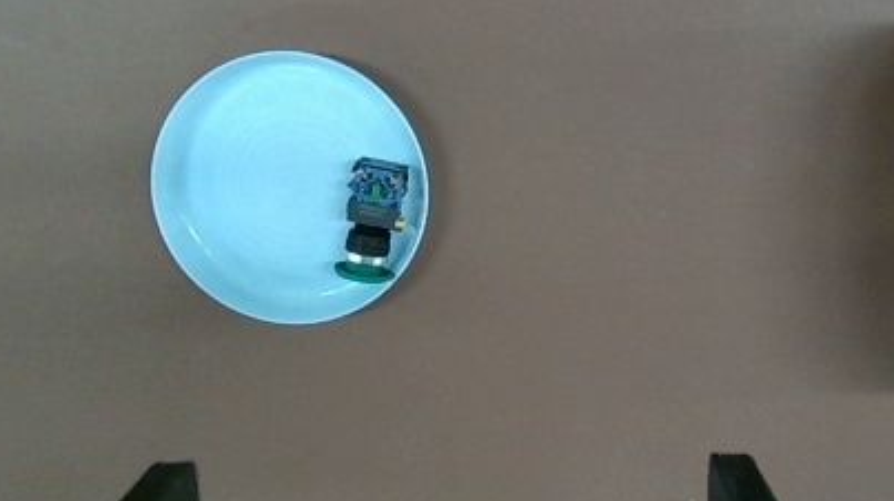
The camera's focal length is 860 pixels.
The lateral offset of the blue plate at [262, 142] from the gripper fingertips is 0.158 m left.
